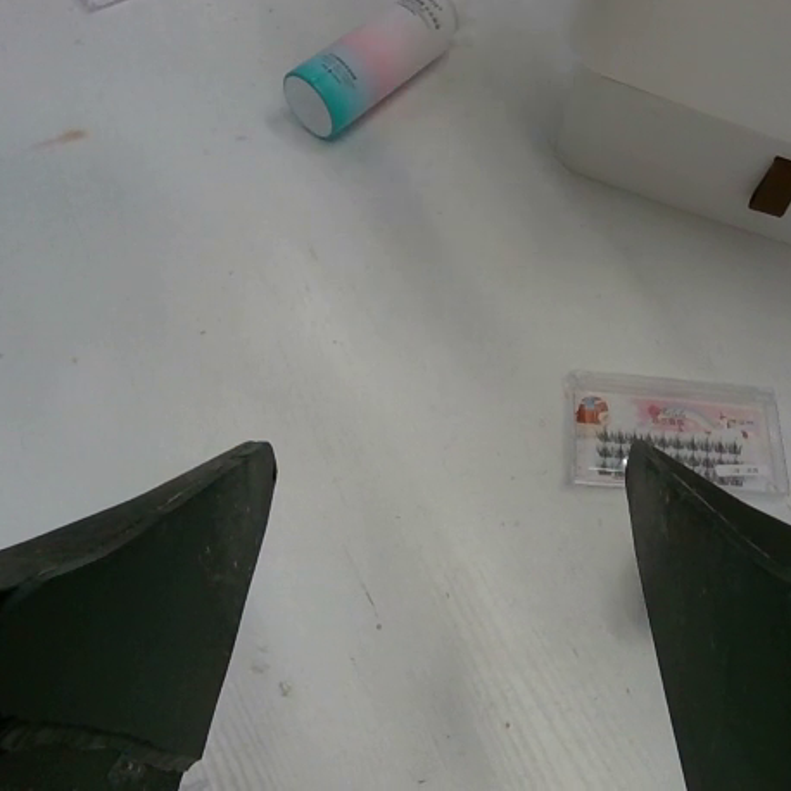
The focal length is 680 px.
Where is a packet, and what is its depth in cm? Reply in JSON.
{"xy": [670, 430], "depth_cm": 37.3}
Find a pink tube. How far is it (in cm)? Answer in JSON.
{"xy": [365, 71], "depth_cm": 42.0}
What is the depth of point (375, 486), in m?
0.344
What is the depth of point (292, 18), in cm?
48.8
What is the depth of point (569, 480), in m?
0.355
